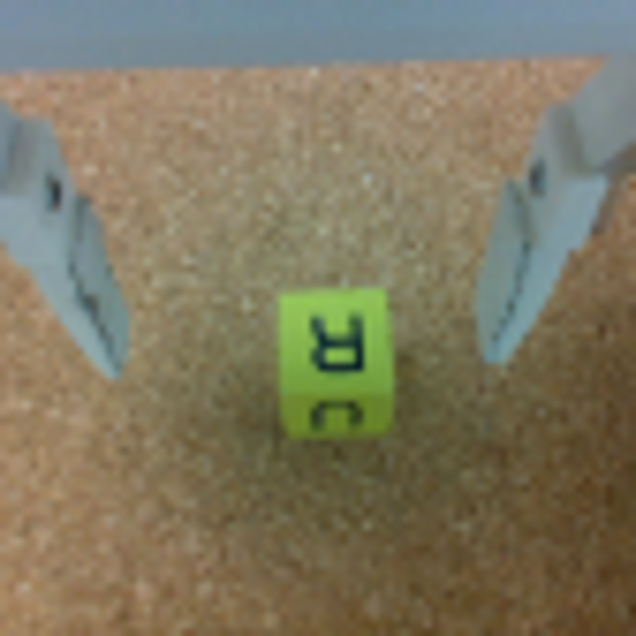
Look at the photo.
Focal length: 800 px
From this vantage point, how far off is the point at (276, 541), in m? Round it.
About 0.25 m.
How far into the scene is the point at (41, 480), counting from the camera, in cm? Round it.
About 26 cm.
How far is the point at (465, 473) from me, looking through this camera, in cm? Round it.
About 26 cm.
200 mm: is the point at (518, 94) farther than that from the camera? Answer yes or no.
Yes.
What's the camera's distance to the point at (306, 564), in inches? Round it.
About 10 in.
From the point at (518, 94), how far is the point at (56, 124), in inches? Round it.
About 8 in.
